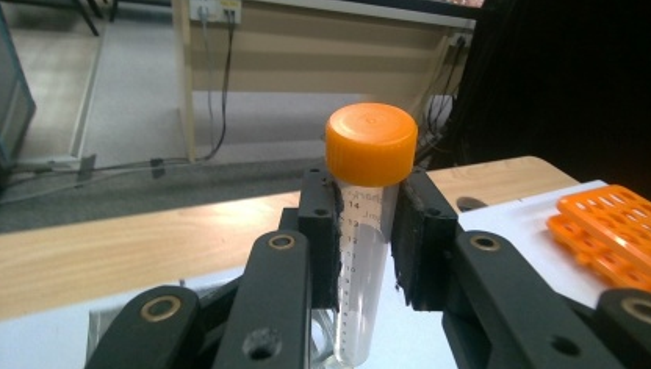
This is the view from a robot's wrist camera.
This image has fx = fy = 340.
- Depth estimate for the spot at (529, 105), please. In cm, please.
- It's roughly 125.9 centimetres from the lens.
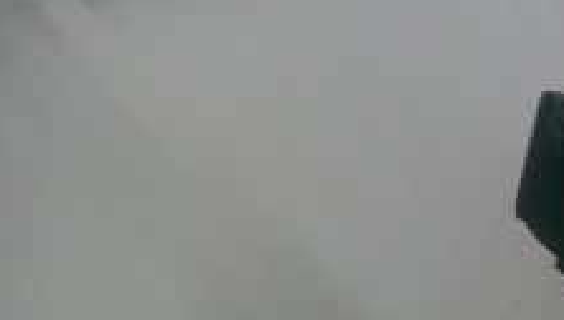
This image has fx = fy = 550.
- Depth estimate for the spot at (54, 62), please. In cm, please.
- It's roughly 27.7 centimetres from the lens.
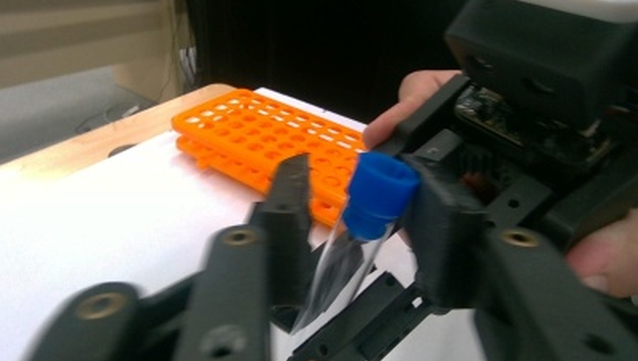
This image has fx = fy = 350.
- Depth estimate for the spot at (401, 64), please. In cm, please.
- It's roughly 100.5 centimetres from the lens.
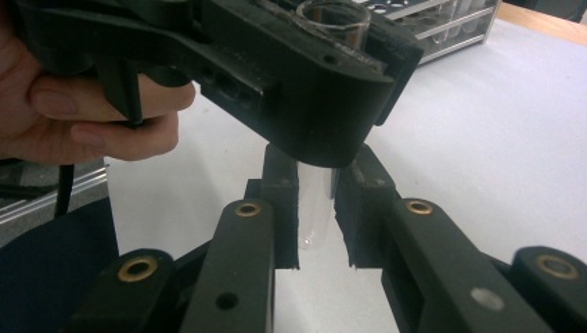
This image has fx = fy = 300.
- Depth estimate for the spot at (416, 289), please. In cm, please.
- It's roughly 6.5 centimetres from the lens.
